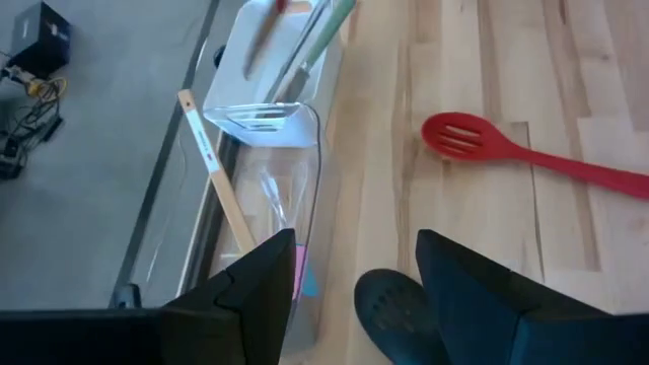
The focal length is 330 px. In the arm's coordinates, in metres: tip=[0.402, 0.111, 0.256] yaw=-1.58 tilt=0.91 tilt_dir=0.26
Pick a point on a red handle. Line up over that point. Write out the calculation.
Red handle: pixel (625, 181)
Spot straight below the gripper: (421, 321)
Gap right in the picture ~ 0.191 m
Gap up in the picture ~ 0.106 m
Picture right, in the arm's axes = (cos(yaw), sin(yaw)) = (cos(-1.58), sin(-1.58)) = (-0.009, -1.000)
Picture up, in the arm's axes = (-sin(yaw), cos(yaw)) = (1.000, -0.009)
Move = gap right * picture right + gap up * picture up = 0.191 * (-0.009, -1.000) + 0.106 * (1.000, -0.009) = (0.104, -0.192) m
New position = tip + move = (0.402, 0.111) + (0.104, -0.192) = (0.506, -0.081) m
Length of the move = sqrt(0.104**2 + (-0.192)**2) = 0.218 m
Already lined up (within 0.02 m)? 0.218 >= 0.02, so no
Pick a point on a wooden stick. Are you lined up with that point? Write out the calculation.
Wooden stick: pixel (219, 178)
Spot straight below the gripper: (421, 321)
Gap right in the picture ~ -0.183 m
Gap up in the picture ~ 0.141 m
Picture right, in the arm's axes = (cos(yaw), sin(yaw)) = (cos(-1.58), sin(-1.58)) = (-0.009, -1.000)
Picture up, in the arm's axes = (-sin(yaw), cos(yaw)) = (1.000, -0.009)
Move = gap right * picture right + gap up * picture up = -0.183 * (-0.009, -1.000) + 0.141 * (1.000, -0.009) = (0.143, 0.182) m
New position = tip + move = (0.402, 0.111) + (0.143, 0.182) = (0.545, 0.293) m
Length of the move = sqrt(0.143**2 + 0.182**2) = 0.231 m
Lined up (within 0.02 m)? 0.231 >= 0.02, so no
